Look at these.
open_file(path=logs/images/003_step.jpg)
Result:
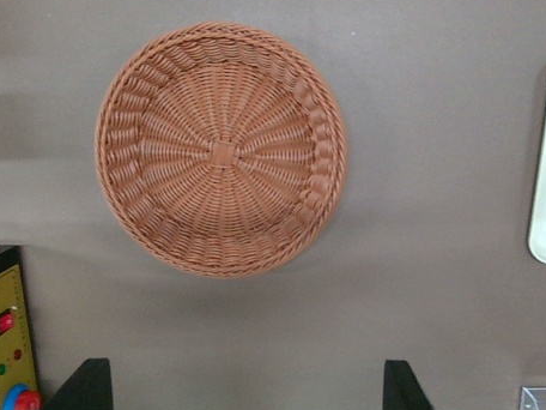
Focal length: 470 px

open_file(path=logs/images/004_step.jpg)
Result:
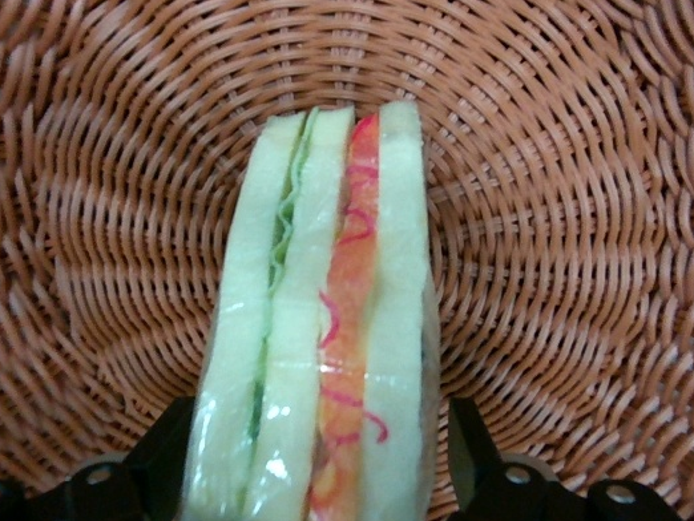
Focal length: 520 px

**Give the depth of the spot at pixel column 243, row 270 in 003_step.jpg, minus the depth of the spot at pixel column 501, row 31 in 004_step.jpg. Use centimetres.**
41.4 cm

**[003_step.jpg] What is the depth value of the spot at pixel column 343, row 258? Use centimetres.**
61.5 cm

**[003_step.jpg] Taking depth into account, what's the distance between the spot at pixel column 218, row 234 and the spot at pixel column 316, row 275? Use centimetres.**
14.2 cm

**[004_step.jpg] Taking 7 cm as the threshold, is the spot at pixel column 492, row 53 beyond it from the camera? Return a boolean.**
true

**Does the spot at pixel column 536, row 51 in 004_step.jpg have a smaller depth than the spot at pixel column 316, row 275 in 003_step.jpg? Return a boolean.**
true

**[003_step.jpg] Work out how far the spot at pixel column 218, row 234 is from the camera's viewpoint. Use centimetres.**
60.0 cm

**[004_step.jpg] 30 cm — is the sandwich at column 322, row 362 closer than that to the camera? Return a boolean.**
true

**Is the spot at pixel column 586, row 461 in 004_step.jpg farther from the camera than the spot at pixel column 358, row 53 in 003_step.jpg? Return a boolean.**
false

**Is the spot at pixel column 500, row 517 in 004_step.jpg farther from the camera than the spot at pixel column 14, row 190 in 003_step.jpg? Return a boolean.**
false

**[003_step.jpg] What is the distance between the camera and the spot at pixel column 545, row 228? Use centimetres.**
59.3 cm

